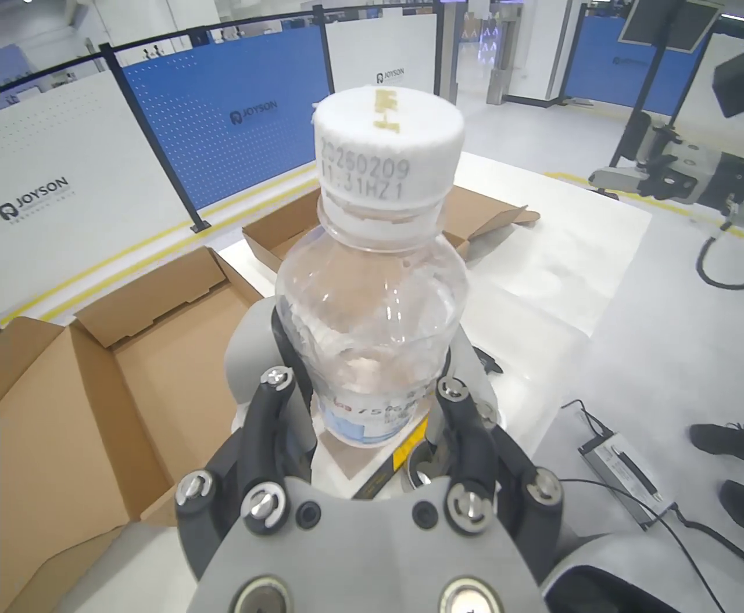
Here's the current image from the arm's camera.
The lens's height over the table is 0.33 meters.
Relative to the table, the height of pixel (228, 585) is 0.26 meters.
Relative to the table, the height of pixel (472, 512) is 0.25 meters.
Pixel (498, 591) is 0.26 meters above the table.
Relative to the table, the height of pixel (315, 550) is 0.26 meters.
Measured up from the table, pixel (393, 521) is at 0.25 meters.
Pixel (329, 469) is 0.00 meters above the table.
